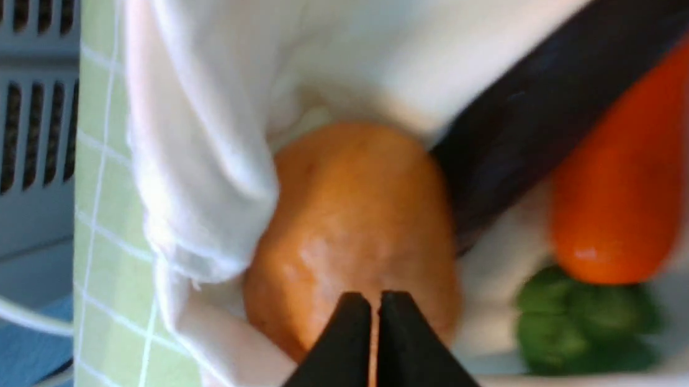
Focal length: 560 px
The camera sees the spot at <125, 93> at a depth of 10.0 inches.
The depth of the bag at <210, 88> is 6.3 inches.
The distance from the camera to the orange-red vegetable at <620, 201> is 6.3 inches.
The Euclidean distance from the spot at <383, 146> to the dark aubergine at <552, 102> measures 2.0 inches.
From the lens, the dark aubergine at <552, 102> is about 6.2 inches away.
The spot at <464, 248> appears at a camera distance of 7.7 inches.
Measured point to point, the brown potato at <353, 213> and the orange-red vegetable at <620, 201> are 3.0 inches apart.
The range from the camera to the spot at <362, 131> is 7.0 inches.
